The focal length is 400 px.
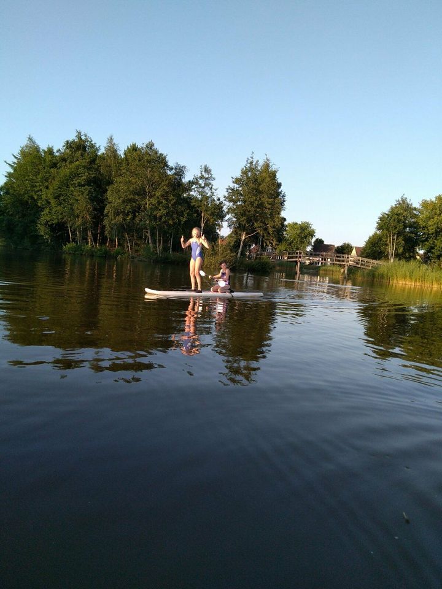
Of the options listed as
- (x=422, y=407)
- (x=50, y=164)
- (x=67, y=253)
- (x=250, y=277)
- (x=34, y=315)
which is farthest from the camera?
(x=50, y=164)

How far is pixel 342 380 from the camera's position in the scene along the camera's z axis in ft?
18.2

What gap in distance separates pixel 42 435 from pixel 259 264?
4653cm

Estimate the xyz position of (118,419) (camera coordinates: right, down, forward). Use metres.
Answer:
(-0.95, 1.17, 3.67)

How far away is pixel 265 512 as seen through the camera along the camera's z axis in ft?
8.33

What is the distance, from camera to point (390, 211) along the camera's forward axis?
67.5 m

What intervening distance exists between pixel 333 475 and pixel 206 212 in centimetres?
5621

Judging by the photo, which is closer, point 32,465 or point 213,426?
point 32,465

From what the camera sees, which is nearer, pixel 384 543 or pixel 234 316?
pixel 384 543

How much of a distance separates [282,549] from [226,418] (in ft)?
5.70

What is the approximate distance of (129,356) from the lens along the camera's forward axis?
591cm

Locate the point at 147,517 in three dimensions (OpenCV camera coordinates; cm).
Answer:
(-45, 135, 238)

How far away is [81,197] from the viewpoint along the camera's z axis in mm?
58625

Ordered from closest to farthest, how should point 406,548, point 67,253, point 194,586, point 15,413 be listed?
point 194,586, point 406,548, point 15,413, point 67,253

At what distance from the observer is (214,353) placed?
6.48m

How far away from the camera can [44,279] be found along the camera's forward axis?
54.5 ft

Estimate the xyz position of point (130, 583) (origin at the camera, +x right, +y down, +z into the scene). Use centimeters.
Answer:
(-44, 142, 194)

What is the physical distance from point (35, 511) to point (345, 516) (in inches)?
76.1

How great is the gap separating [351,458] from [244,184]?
57.3m

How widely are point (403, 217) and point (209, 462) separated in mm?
71586

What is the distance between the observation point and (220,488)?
275 cm

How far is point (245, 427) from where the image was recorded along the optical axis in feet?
12.3

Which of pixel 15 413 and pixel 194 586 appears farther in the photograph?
pixel 15 413
